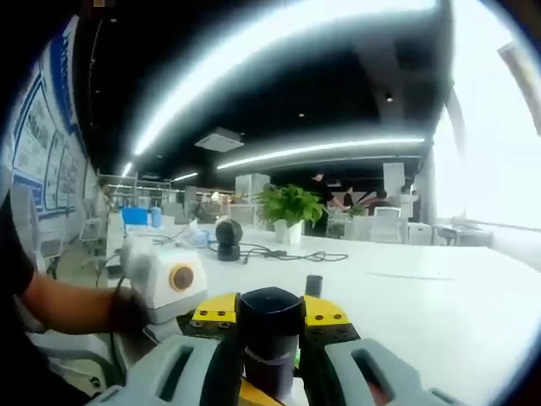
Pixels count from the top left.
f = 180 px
Give me the depth of pixel (395, 306). Use feet.

Approx. 0.8 feet

Find how much deeper pixel (243, 138) is than pixel (329, 65) in this image. Use feet.

Approx. 7.5 feet

How do pixel (295, 147) and pixel (339, 100) compare, which is closer to the camera?

Pixel (339, 100)

Let me know whether pixel (392, 290) is farther from the camera than 0.4 feet.

Yes

In this picture, how far from the camera is pixel (415, 103) (feet)?

Approx. 6.3 feet

